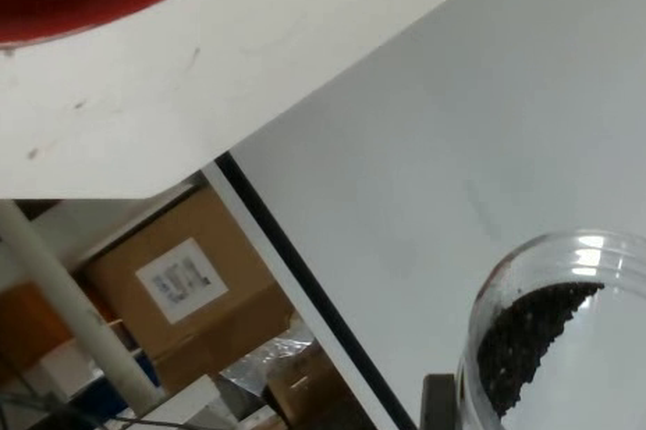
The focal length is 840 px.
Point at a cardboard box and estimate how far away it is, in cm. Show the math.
Pixel: (187, 281)
Opposite edges: (145, 225), (235, 359)
Apparent size = √((235 − 145)² + (359 − 225)²) = 161 px
Actual size ≈ 23.8 cm
Distance = focal length × actual size / apparent size = 840 × 23.8 / 161 = 124.2 cm
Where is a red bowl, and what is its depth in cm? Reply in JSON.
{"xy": [38, 7], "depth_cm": 20.0}
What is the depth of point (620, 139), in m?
0.976
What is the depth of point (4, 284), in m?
1.102
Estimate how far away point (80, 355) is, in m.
1.192
